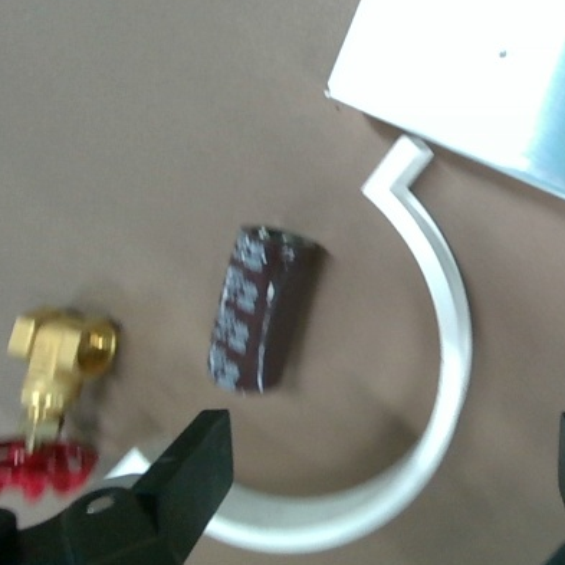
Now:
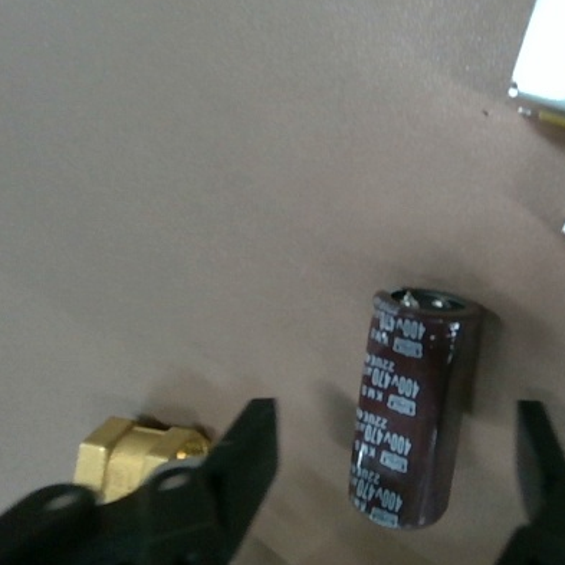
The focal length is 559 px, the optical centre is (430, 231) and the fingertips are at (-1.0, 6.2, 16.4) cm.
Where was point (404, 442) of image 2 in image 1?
[245, 328]
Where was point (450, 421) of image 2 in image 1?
[281, 318]
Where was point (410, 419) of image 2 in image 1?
[250, 312]
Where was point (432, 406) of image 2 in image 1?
[265, 305]
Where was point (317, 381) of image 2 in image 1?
[195, 287]
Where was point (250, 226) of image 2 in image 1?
[162, 171]
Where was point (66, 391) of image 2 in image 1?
[11, 285]
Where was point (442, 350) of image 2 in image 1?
[276, 266]
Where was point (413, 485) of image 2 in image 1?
[248, 359]
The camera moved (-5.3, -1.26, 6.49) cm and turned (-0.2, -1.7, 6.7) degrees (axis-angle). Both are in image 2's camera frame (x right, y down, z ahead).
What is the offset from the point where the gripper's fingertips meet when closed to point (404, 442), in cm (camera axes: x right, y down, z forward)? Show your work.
Match in image 1: (245, 328)
Lens distortion: small
Without the rotation = (245, 328) rotated by (0.2, 1.7, -6.7) degrees = (276, 345)
Parallax in x = 276 - 404 = -128 px
Pixels from centre = 276 - 430 = -154 px
Depth = (focal length * move right - pixels from centre * move ahead) / parallax = (559 * (-5.3) - (-154) * 6.49) / (-128) = (-2962.7 - (-999.46)) / (-128) = -1963.24 / (-128) = 15.3 cm
Right of the camera = (x - centre x) * depth / focal length = (404 - 430) * 15.3 / 559 = -0.7 cm
Down from the camera = (y - centre y) * depth / focal length = (442 - 231) * 15.3 / 559 = 5.8 cm
Offset = (right, down, depth) - fingertips = (-0.7, 5.8, 15.3) - (-1.0, 6.2, 16.4) = (0.3, -0.4, -1.1) cm
Between the fingers? yes
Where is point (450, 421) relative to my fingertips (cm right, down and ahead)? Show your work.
Match in image 1: (281, 318)
Lens distortion: small
Without the rotation = (281, 318) rotated by (0.2, 1.7, -6.7) degrees = (310, 331)
Parallax in x = 310 - 450 = -140 px
Pixels from centre = 310 - 430 = -120 px
Depth = (focal length * move right - pixels from centre * move ahead) / parallax = (559 * (-5.3) - (-120) * 6.49) / (-140) = (-2962.7 - (-778.8)) / (-140) = -2183.9 / (-140) = 15.6 cm
Right of the camera = (x - centre x) * depth / focal length = (450 - 430) * 15.6 / 559 = 0.6 cm
Down from the camera = (y - centre y) * depth / focal length = (421 - 231) * 15.6 / 559 = 5.3 cm
Offset = (right, down, depth) - fingertips = (0.6, 5.3, 15.6) - (-1.0, 6.2, 16.4) = (1.6, -0.9, -0.8) cm
Between the fingers? yes
